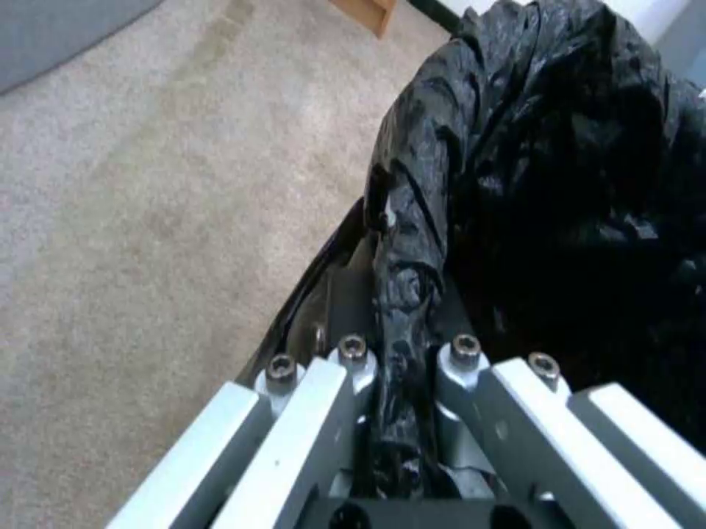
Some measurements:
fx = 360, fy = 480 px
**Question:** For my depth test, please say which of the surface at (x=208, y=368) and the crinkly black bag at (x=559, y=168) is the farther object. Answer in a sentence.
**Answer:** Checking the surface at (x=208, y=368) against the crinkly black bag at (x=559, y=168), the farther from the camera turns out to be the surface at (x=208, y=368).

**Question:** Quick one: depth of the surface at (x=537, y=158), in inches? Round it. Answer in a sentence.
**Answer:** In camera coordinates, the surface at (x=537, y=158) has a depth of 7 in.

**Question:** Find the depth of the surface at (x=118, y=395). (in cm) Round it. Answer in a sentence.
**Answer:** Looking through the camera, the surface at (x=118, y=395) is about 32 cm away.

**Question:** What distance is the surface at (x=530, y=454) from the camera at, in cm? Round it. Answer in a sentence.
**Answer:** The estimated depth of the surface at (x=530, y=454) from the camera is 7 cm.

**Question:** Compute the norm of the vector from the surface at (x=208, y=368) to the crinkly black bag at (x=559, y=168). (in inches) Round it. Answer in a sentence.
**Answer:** The vector from the surface at (x=208, y=368) to the crinkly black bag at (x=559, y=168) has a length of 13 in.

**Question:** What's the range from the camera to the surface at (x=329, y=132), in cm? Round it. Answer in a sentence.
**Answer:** In camera coordinates, the surface at (x=329, y=132) has a depth of 65 cm.

